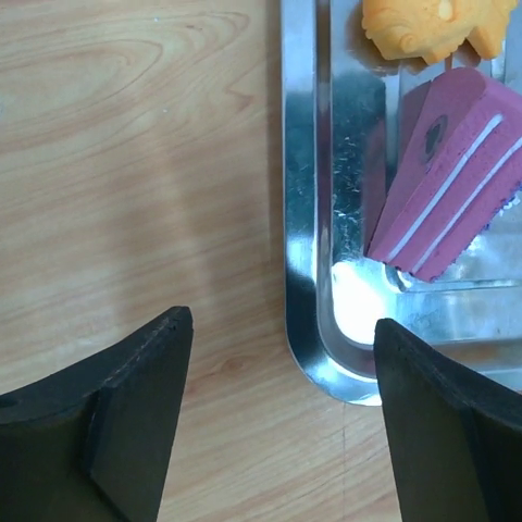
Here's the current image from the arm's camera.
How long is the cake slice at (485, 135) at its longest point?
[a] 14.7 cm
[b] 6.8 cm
b
